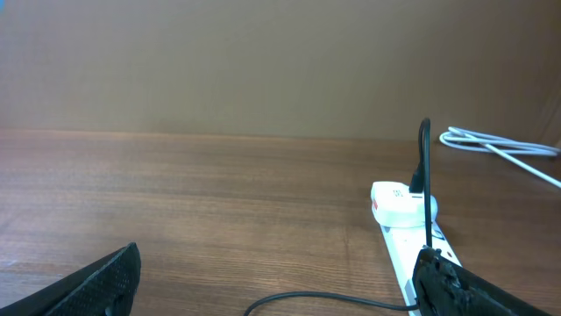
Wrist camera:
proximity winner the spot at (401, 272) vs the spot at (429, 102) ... the spot at (401, 272)
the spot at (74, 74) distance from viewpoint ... 599 millimeters
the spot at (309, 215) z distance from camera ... 395 millimeters
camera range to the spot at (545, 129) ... 598 millimeters
